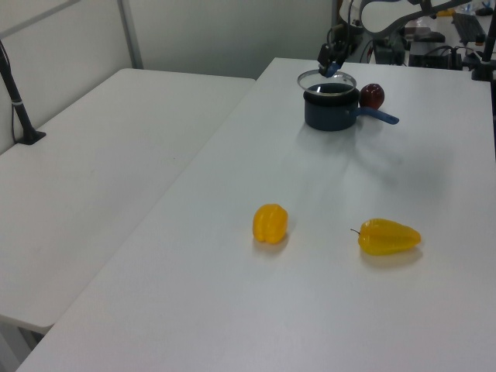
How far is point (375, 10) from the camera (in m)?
1.02
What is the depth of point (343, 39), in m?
1.23
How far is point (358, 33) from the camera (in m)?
1.21
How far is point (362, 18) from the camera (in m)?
1.05
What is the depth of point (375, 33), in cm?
105.5
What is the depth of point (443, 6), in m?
0.95
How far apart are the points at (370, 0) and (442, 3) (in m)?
0.15
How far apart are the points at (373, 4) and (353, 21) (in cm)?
15.0
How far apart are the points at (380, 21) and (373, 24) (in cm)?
1.9
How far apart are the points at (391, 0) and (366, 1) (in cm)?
6.0
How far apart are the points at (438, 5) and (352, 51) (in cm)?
38.5
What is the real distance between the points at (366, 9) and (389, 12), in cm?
5.3
